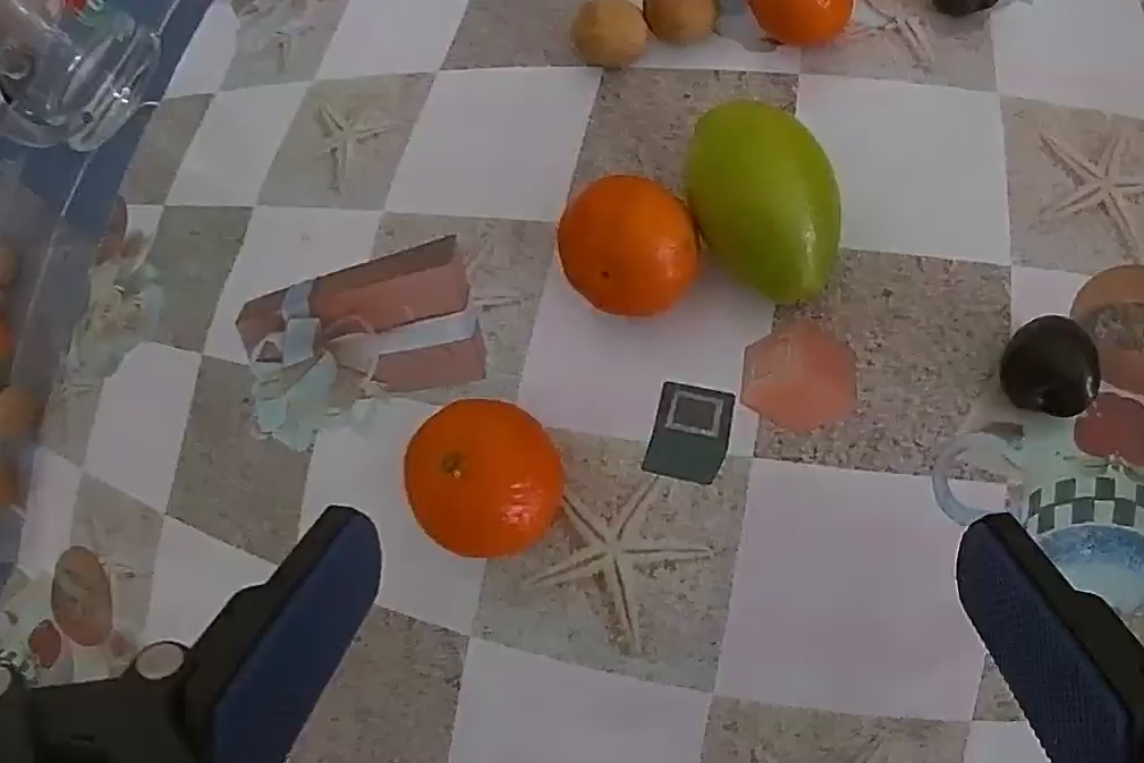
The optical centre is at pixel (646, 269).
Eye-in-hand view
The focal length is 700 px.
Question: From the gripper camera's point of view, where exactly is the tangerine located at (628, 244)? Please answer with x, y, z in centimeters using the axes x right, y down, z forward.
Answer: (-0.8, -1.6, 17.0)

